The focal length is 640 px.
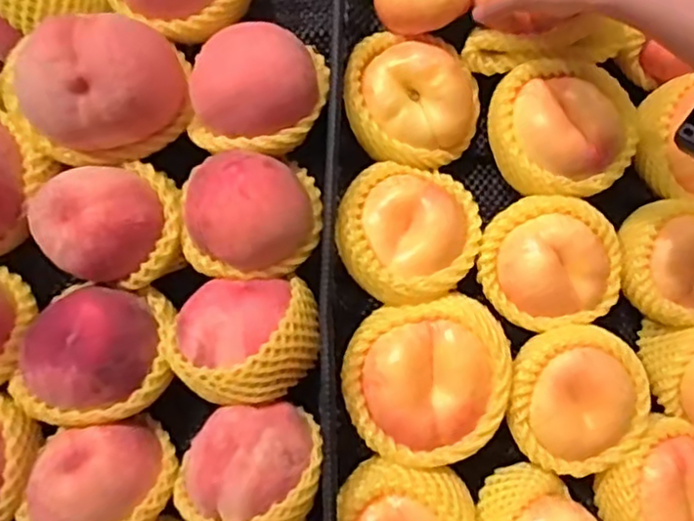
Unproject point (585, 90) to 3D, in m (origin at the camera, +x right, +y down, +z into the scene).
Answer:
(0.177, -0.126, 0.443)

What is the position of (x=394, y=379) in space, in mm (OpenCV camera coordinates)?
(34, 78, 437)

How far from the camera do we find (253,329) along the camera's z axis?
1.459ft

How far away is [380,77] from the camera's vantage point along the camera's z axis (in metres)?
0.453

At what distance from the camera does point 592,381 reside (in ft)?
1.436

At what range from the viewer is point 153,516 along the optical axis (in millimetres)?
466

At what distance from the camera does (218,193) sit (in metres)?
0.429

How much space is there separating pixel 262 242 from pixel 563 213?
0.209 m

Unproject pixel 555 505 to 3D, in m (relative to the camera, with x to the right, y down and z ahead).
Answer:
(0.144, 0.165, 0.436)

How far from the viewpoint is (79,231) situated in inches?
17.51

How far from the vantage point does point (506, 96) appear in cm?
45.3

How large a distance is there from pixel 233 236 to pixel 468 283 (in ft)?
0.567

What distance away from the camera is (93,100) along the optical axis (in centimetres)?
44.0

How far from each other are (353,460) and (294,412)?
0.191 feet

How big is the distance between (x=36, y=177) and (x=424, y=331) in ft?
0.932

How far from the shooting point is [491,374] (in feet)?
1.429

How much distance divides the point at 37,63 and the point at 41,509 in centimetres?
27.8

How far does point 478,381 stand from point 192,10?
13.20 inches
